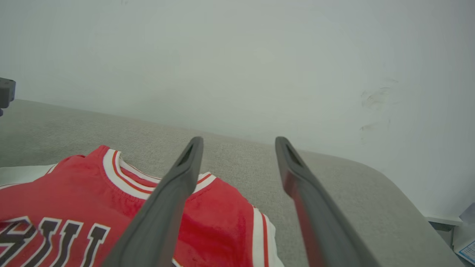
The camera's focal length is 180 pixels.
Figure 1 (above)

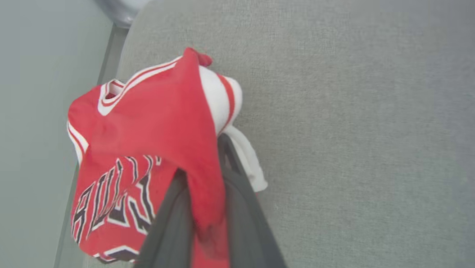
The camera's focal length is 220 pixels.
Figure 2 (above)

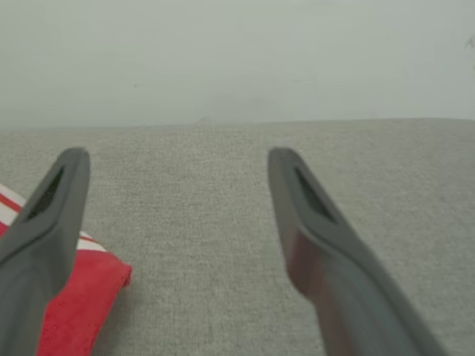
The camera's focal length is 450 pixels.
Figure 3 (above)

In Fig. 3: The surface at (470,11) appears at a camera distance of fifty-seven centimetres.
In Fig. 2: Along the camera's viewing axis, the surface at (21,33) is thirty-four centimetres out.
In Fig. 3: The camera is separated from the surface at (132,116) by sixty-one centimetres.
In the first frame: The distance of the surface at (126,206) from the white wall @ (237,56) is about forty-five centimetres.
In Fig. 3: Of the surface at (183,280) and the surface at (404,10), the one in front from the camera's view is the surface at (183,280).
